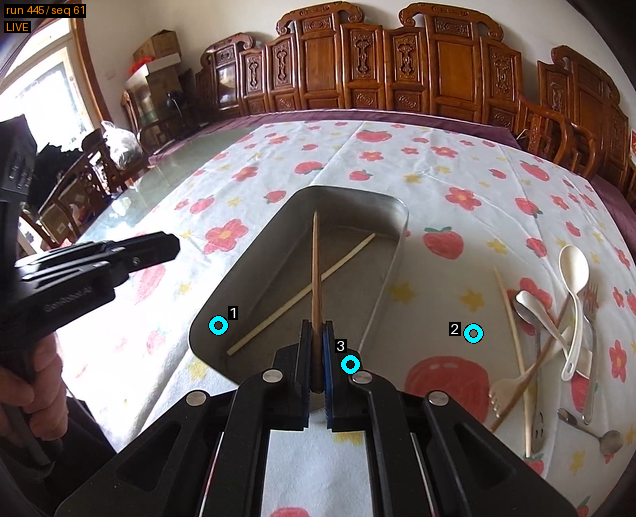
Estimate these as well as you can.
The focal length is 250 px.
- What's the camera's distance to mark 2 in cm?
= 17.9
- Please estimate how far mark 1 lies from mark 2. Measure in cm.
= 22.2
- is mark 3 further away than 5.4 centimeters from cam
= Yes
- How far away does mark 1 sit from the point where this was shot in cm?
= 19.1
